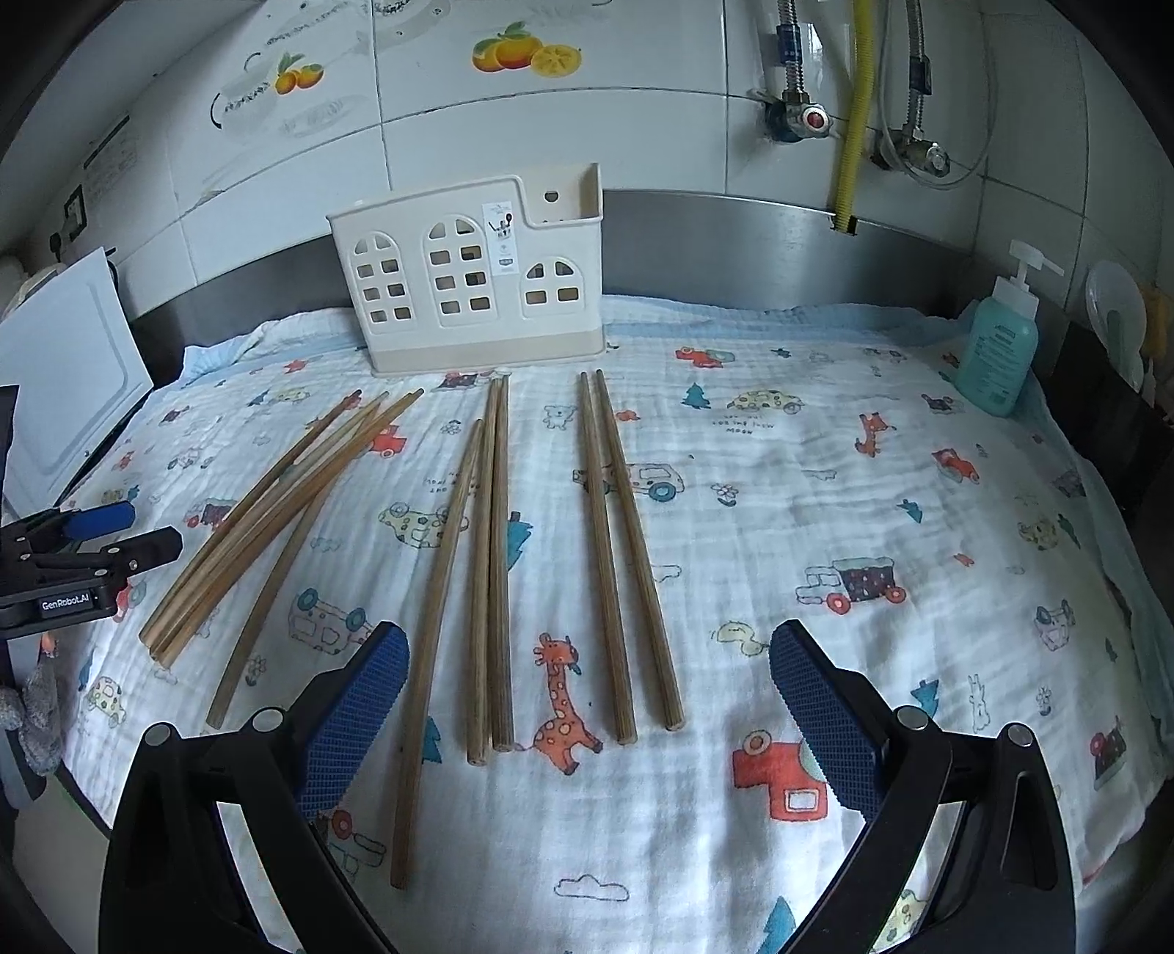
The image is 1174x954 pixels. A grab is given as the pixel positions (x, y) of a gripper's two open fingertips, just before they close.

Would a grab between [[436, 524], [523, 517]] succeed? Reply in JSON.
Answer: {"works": true}

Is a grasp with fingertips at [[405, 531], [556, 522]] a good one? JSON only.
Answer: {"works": true}

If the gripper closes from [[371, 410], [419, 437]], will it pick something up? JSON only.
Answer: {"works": true}

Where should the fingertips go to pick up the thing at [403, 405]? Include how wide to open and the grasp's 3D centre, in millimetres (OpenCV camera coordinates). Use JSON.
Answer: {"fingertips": [[364, 422], [403, 443]], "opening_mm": 48, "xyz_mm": [-130, -43, 266]}

